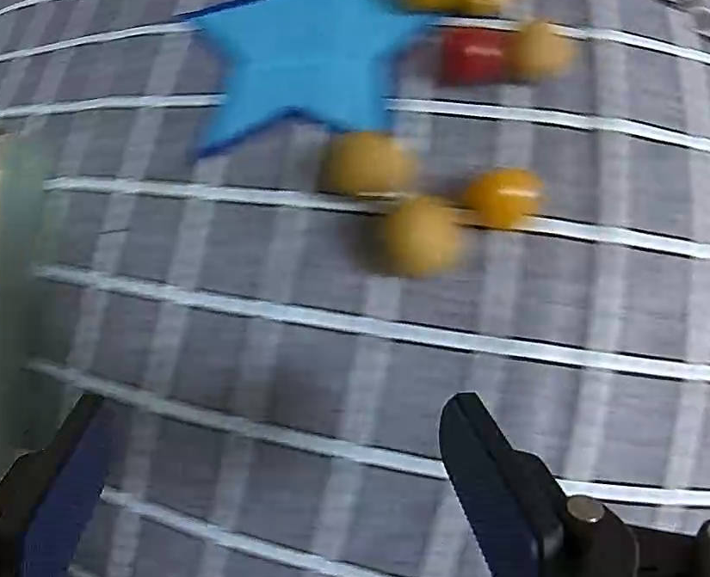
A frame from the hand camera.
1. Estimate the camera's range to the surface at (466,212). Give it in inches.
7.1 inches
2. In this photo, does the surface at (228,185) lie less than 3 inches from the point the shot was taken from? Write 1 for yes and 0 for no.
0
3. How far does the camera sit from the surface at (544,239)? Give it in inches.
6.9 inches
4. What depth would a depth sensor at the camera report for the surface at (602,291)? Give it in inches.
6.6 inches
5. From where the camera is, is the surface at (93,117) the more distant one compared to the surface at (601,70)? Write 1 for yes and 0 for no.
1
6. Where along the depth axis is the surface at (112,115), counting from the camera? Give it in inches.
8.7 inches
